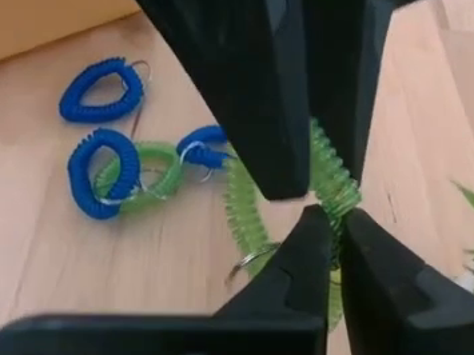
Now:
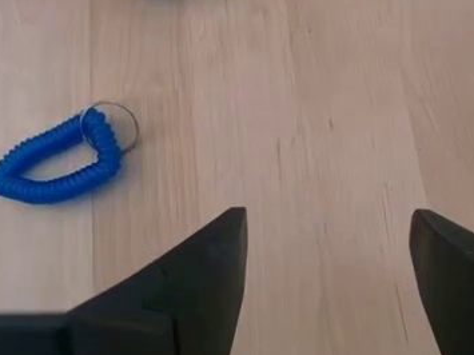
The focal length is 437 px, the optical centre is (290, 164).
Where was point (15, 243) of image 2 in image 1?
out of view
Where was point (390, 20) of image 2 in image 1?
hidden
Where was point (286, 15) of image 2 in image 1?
[207, 263]
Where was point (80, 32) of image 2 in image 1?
[20, 249]
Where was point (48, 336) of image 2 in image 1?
on the gripper
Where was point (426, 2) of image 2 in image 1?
hidden
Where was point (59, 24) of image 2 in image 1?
[1, 238]
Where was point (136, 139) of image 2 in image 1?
out of view
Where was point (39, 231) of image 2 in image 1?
out of view
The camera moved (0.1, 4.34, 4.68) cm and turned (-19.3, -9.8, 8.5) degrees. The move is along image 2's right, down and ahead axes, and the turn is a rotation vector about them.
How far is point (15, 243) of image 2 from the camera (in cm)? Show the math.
In image 1: out of view, so can't triangulate
Depth by eye ≈ 18.3 cm
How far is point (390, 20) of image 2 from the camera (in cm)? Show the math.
In image 1: hidden, so can't triangulate
Depth by eye ≈ 19.8 cm
